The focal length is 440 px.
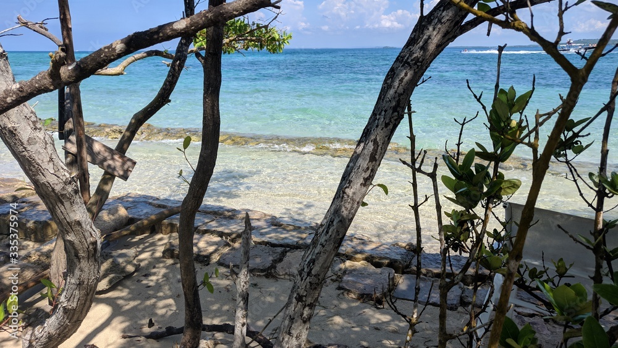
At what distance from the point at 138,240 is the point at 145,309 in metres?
1.17

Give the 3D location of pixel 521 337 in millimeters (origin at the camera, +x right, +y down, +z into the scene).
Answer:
(436, 335, 907)

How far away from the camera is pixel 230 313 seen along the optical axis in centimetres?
288

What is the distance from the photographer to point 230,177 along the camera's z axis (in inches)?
283

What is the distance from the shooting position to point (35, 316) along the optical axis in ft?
8.93

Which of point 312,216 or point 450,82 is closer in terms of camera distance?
point 312,216

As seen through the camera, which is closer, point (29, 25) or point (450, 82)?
point (29, 25)

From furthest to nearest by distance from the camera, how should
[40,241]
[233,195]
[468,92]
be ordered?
[468,92]
[233,195]
[40,241]

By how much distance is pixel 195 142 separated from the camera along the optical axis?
10.5 m

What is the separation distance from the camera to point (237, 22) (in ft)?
9.98

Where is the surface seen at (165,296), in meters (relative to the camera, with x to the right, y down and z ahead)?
(-0.99, 0.84, 3.04)

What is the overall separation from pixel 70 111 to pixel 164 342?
1510mm

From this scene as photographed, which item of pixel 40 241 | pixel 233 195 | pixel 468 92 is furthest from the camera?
pixel 468 92

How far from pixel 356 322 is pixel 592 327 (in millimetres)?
2082

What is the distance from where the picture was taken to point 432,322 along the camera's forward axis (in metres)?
2.72

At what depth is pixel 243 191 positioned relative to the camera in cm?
638

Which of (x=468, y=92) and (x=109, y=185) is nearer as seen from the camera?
(x=109, y=185)

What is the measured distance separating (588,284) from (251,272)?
2.12m

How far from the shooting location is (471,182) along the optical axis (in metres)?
1.14

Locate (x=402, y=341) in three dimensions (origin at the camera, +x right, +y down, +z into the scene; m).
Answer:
(0.54, 0.96, 2.53)

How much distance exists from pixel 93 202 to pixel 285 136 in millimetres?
8612

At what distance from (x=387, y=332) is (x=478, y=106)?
14.0m

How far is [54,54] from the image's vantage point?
1260 mm
